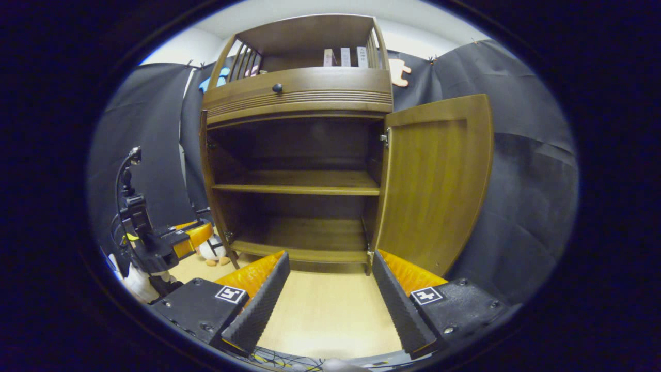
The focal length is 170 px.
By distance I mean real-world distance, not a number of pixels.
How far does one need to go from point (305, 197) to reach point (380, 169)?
1.560 feet

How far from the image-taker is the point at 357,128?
2.258 feet

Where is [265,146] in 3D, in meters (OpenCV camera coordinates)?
(-0.314, -0.234, 0.713)

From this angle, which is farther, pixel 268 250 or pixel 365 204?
pixel 365 204

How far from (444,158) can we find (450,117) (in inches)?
2.55

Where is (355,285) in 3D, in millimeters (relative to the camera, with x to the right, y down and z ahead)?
(86, 389, 493)

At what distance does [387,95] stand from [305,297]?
716mm

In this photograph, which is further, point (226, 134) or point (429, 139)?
point (226, 134)

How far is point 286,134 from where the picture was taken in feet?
2.289

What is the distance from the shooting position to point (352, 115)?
353mm

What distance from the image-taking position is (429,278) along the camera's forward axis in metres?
0.083

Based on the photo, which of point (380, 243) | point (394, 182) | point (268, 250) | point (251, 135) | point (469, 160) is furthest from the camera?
point (251, 135)

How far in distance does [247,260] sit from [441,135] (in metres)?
0.795

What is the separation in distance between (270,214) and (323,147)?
19.08 inches

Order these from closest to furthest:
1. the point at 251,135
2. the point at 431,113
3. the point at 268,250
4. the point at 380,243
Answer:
the point at 431,113, the point at 380,243, the point at 268,250, the point at 251,135

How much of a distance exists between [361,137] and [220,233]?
0.733 metres

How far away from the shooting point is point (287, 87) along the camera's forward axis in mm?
327

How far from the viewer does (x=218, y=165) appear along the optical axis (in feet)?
1.548

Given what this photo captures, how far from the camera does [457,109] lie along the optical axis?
0.436 ft

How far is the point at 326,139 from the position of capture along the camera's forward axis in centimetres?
70.7

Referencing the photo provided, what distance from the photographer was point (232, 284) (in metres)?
0.079

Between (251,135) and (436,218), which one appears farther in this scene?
(251,135)

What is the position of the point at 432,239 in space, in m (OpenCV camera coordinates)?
(0.151, 0.084, 0.202)
